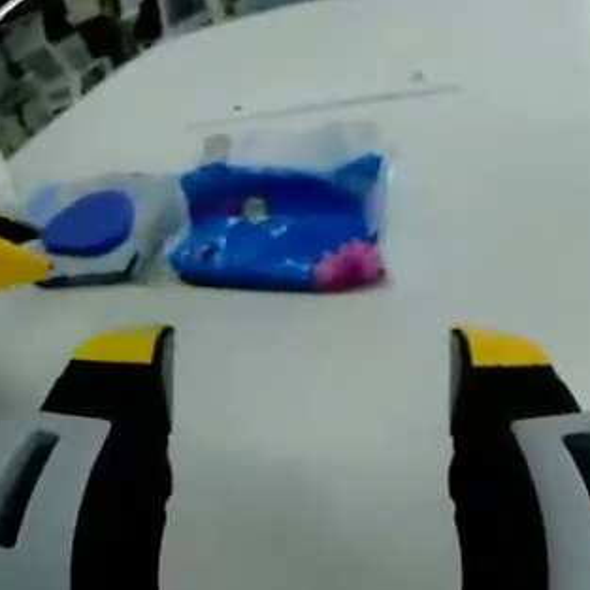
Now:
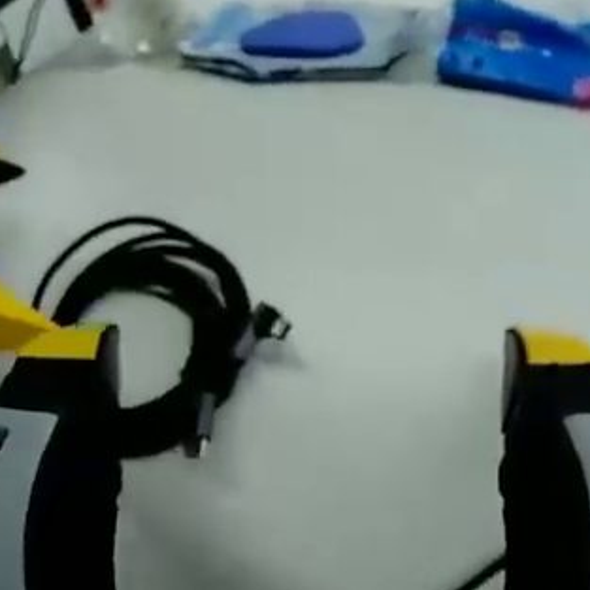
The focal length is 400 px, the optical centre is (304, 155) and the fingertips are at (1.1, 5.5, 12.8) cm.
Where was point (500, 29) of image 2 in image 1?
[245, 198]
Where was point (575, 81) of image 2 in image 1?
[323, 258]
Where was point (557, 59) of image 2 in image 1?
[309, 227]
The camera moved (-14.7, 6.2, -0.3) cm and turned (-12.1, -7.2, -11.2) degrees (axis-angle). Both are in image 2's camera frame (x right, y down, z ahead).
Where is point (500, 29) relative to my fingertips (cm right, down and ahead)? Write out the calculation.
Match in image 1: (245, 198)
Lens distortion: too large to triangulate
Estimated depth ≈ 25.5 cm
Right of the camera ≈ 14.2 cm
Down from the camera ≈ -9.2 cm
Offset = (right, down, depth) - fingertips = (14.2, -9.2, 25.5) - (1.1, 5.5, 12.8) = (13.1, -14.7, 12.7) cm
Between the fingers? no
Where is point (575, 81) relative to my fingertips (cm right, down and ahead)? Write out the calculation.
Match in image 1: (323, 258)
Lens distortion: too large to triangulate
Estimated depth ≈ 21.5 cm
Right of the camera ≈ 17.7 cm
Down from the camera ≈ -4.9 cm
Offset = (right, down, depth) - fingertips = (17.7, -4.9, 21.5) - (1.1, 5.5, 12.8) = (16.6, -10.4, 8.7) cm
Between the fingers? no
